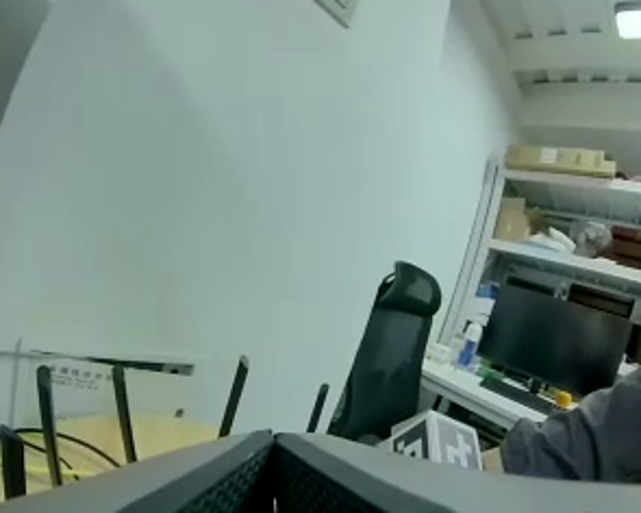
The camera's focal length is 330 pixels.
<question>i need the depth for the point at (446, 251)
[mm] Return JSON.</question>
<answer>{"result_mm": 1694}</answer>
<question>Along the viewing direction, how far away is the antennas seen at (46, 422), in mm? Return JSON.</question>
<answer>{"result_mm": 163}</answer>
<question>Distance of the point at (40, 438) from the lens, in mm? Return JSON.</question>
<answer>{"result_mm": 319}</answer>
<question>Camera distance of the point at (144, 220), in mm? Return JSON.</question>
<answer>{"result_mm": 469}</answer>
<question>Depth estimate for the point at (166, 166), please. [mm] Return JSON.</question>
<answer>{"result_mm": 476}</answer>
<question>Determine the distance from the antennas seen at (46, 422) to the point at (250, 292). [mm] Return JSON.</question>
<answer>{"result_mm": 477}</answer>
